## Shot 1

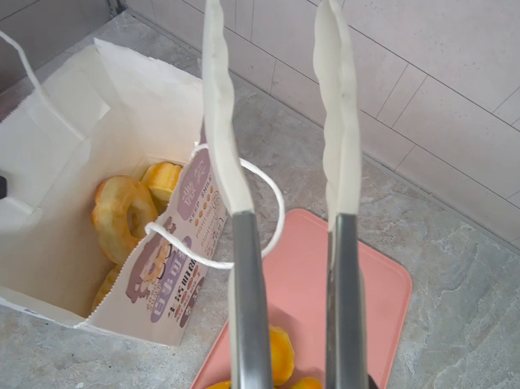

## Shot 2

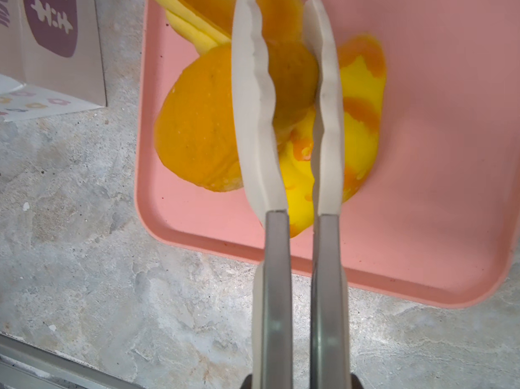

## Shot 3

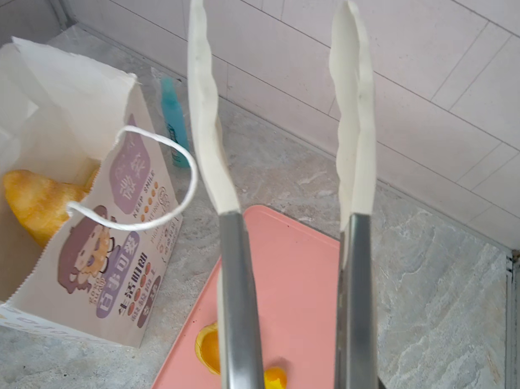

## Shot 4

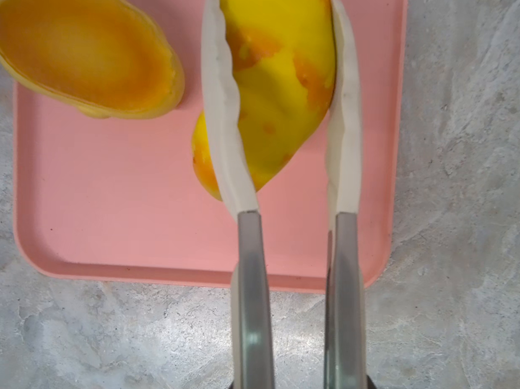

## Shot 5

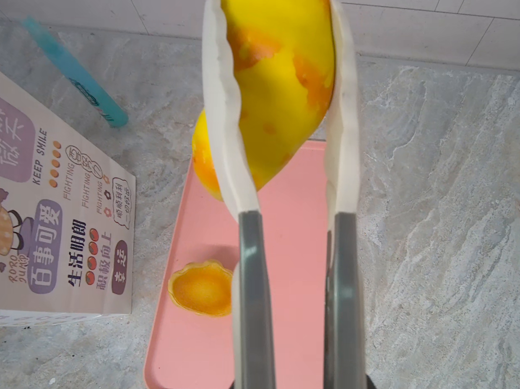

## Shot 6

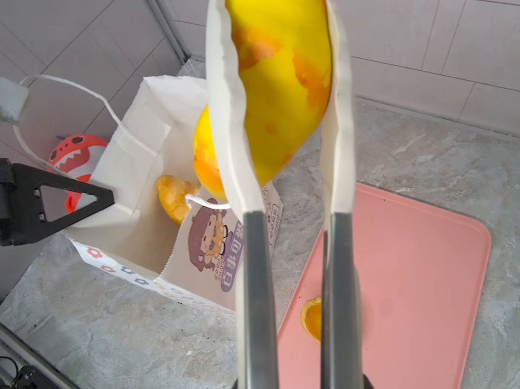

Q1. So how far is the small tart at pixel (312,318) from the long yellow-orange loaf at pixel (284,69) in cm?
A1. Around 35.8 centimeters

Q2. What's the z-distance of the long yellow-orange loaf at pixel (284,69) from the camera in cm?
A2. Around 10.6 centimeters

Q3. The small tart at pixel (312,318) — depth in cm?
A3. Around 38.6 centimeters

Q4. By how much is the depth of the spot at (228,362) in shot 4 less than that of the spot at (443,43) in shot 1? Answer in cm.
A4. 21.1 centimeters

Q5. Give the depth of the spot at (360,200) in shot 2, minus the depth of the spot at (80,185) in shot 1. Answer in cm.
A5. -13.0 centimeters

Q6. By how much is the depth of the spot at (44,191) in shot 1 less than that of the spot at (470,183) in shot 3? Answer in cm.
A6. 26.6 centimeters

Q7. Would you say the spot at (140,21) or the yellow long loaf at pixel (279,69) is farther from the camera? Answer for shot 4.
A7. The spot at (140,21)

